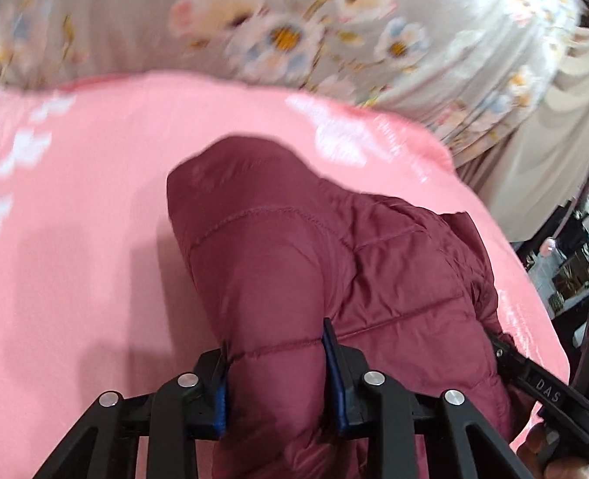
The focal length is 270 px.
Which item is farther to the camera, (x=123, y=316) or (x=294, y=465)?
(x=123, y=316)

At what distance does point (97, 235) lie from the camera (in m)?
0.213

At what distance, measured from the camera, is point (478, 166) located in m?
0.814

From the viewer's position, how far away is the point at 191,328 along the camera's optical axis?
190mm

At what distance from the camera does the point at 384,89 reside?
0.655 m

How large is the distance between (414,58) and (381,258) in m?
0.721

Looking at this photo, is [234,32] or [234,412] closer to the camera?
[234,412]

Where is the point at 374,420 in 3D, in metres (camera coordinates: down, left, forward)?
(0.050, -0.023, 0.060)

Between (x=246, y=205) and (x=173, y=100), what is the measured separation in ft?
1.408

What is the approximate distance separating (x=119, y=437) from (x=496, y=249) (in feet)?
2.399

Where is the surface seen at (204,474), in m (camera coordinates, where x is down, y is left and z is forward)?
(0.151, 0.057, 0.117)

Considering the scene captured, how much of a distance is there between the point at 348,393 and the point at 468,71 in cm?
92.0

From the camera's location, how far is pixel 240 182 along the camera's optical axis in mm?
131

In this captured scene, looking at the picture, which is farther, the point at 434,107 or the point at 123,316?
the point at 434,107

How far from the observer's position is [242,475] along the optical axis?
0.062 m

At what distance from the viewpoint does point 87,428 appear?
4.2 centimetres

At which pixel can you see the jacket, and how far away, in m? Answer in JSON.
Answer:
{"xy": [369, 274], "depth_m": 0.142}

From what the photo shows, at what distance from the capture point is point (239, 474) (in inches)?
2.46
